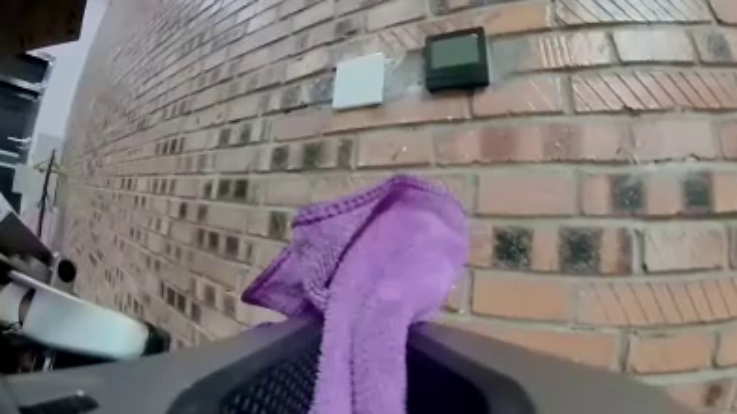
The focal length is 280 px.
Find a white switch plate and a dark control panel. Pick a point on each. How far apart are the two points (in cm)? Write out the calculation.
White switch plate: pixel (358, 81), depth ≈ 45.3 cm
Dark control panel: pixel (457, 59), depth ≈ 36.4 cm
Difference in the image plane ≈ 13.7 cm
Depth difference = 45.3 − 36.4 = 8.9 cm
Total distance = √(difference in the image plane² + depth difference²) = √(13.7² + 8.9²) = 16.3 cm
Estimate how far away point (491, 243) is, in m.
0.31
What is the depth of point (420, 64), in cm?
40.7
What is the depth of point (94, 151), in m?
1.55
